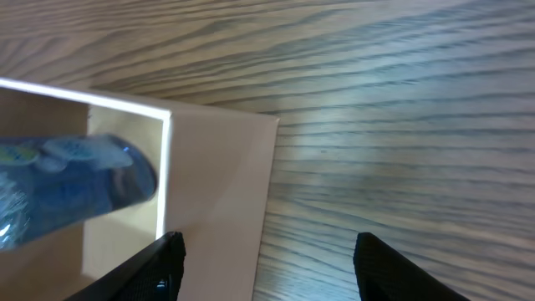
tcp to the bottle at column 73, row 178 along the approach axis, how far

70 mm from the fingertips.

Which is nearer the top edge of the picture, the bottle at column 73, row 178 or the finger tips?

The bottle at column 73, row 178 is closer to the top edge than the finger tips.

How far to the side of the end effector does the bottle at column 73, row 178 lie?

Approximately 118 mm left.

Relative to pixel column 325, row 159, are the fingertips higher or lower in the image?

The fingertips are lower in the image.

